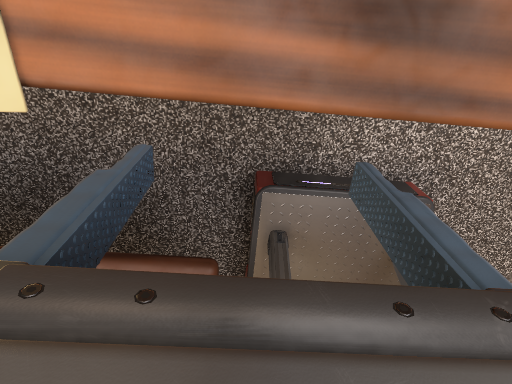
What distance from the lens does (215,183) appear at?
3.595 ft

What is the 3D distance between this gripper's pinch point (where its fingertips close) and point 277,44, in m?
0.082

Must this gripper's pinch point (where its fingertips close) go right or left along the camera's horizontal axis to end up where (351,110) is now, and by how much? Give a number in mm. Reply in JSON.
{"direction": "right", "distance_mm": 68}

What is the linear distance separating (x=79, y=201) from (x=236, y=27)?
14.3 centimetres

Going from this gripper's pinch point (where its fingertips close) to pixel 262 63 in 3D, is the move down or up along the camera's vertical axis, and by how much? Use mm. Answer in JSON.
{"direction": "up", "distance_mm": 71}

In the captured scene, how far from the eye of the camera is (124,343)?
61mm

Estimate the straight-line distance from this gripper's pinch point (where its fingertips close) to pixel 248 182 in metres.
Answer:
0.891

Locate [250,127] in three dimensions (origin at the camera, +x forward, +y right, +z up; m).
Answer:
(1.016, -0.017, 0.205)

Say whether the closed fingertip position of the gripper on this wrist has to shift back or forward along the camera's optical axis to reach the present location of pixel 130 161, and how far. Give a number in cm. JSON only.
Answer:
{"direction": "back", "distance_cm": 3.8}

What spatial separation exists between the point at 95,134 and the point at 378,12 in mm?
1002

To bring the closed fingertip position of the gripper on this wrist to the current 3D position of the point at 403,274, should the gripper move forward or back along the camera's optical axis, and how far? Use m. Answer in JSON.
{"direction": "back", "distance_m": 0.068}

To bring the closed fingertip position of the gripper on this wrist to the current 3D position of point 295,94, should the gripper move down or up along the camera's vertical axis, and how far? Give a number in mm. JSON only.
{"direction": "up", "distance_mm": 53}

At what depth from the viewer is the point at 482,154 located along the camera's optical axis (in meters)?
1.079

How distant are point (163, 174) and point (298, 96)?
3.023 feet

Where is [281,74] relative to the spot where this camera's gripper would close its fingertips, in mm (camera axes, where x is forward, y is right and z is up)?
(6, 18, 65)

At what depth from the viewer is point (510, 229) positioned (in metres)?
1.214

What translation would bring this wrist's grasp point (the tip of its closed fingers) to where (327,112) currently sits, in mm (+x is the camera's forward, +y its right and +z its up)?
(21, 52, 43)

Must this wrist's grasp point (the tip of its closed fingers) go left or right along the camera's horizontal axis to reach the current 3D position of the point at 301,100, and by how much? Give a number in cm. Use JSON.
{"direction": "right", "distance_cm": 3.2}

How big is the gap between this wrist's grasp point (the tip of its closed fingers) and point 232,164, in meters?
0.867

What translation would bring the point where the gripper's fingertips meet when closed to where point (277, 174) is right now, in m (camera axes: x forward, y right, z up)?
(0.777, 0.067, 0.040)
